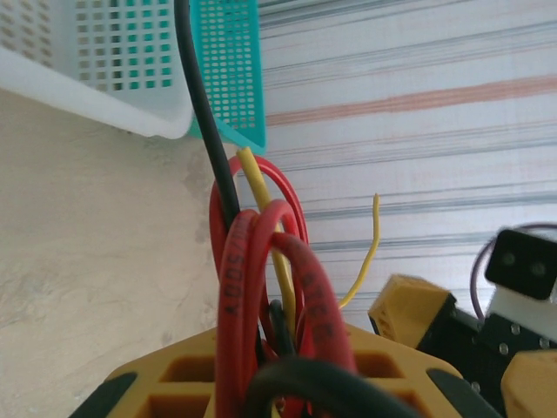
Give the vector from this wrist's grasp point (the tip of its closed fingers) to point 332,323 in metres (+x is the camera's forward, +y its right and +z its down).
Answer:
(-0.035, 0.009, -0.014)

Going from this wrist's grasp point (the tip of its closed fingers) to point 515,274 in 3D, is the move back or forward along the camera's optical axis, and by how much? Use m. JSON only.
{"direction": "forward", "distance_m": 0.128}

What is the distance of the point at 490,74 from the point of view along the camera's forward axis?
0.687 m

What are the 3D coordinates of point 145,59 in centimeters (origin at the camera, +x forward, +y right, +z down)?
(29.2, -11.2, -12.7)

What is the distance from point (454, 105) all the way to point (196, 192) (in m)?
0.561

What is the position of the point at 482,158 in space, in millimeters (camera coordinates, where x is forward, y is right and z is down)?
(695, 429, -101)

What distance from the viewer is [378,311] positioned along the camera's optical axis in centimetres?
21.5

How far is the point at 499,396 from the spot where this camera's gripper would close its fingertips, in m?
0.192

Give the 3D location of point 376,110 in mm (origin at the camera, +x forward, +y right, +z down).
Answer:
(740, 222, -211)

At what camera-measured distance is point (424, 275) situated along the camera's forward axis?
0.725 m

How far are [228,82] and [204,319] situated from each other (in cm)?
38.3

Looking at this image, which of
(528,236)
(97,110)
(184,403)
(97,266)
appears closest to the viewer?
(184,403)

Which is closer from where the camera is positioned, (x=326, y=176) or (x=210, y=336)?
(x=210, y=336)

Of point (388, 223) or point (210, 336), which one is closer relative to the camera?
point (210, 336)

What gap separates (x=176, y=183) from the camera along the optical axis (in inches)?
18.60

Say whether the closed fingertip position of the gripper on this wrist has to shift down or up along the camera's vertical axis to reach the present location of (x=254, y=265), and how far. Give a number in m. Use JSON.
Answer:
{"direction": "up", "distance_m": 0.022}

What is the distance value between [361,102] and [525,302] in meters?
0.604

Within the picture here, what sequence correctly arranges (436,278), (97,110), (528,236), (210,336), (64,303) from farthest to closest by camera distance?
(436,278) > (64,303) > (528,236) > (97,110) > (210,336)

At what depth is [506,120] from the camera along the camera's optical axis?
0.683 metres

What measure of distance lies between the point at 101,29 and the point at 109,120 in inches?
5.95

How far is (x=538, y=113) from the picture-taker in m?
0.670

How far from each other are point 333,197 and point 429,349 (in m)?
0.541

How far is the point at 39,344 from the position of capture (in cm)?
25.3

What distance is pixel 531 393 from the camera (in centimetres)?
14.2

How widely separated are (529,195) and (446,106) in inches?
9.64

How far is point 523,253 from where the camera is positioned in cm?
22.0

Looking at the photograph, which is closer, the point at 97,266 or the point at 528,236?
the point at 528,236
